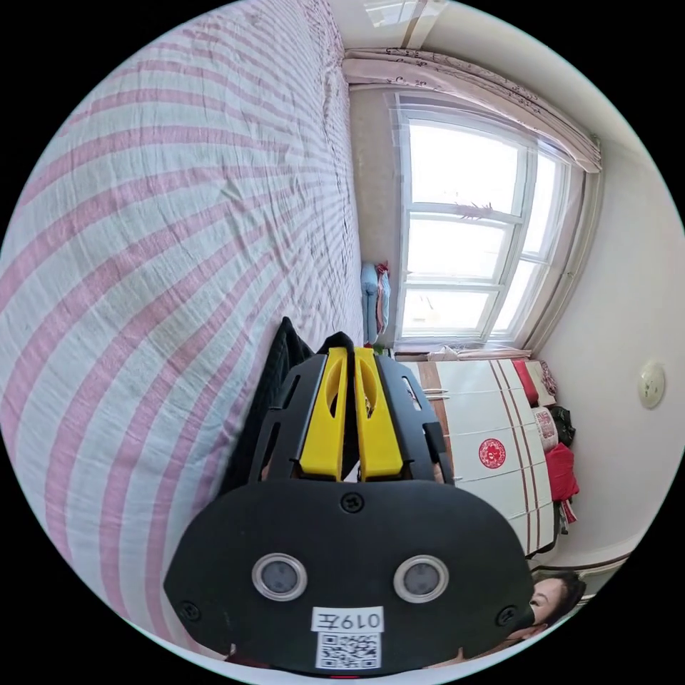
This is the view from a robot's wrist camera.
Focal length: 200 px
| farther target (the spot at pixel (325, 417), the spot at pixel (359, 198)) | spot at pixel (359, 198) |
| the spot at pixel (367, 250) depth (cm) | 174 |
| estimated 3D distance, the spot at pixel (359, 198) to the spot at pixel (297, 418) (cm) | 182 |
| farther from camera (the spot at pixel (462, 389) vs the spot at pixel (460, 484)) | spot at pixel (462, 389) |
